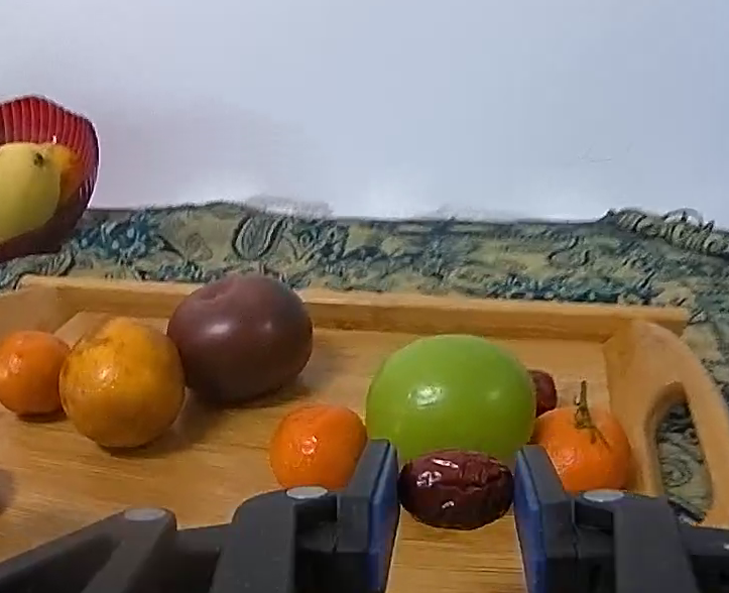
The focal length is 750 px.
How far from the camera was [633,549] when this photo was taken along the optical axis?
8.1 centimetres

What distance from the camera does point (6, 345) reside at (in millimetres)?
312

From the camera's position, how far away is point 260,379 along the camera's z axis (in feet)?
1.043

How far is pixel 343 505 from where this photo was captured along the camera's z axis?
0.106 meters

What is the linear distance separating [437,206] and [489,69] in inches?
5.47

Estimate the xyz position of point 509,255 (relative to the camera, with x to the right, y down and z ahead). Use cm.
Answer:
(10.0, -2.8, 51.4)

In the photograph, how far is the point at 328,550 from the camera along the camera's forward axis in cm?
9.7

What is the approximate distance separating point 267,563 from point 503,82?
2.065 ft

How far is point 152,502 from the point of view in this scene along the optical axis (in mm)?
268

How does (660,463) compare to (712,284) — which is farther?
(712,284)

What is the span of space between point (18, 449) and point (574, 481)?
0.228 meters

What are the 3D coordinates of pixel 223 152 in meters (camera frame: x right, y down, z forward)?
(-0.143, -0.143, 0.739)

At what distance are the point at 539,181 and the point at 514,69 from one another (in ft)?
0.350

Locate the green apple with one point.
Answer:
(452, 397)

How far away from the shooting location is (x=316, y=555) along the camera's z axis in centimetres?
9.7

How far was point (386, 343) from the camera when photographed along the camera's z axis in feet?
1.216

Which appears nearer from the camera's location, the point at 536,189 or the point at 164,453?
the point at 164,453

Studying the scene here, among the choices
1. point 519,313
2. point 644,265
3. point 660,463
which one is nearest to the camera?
point 660,463
